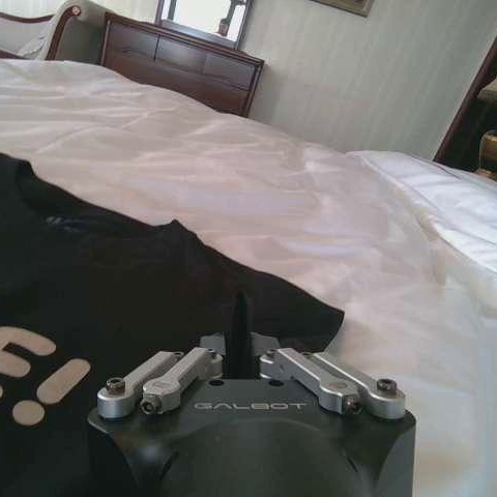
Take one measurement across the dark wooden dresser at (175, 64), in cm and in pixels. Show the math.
Real size ~ 108.8 cm
Edge pixels: (103, 42), (255, 89)
Size in pixels = sqrt((255 - 103)**2 + (89 - 42)**2) = 159 px
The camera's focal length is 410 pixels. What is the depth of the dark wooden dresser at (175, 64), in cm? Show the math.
Depth = focal length * real size / size in pixels = 410 * 108.8 / 159 = 280.6 cm
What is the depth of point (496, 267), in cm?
57.3
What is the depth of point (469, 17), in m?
2.820
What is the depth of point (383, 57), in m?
2.978
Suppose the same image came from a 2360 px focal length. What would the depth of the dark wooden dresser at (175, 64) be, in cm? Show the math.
Depth = focal length * real size / size in pixels = 2360 * 108.8 / 159 = 1614.9 cm
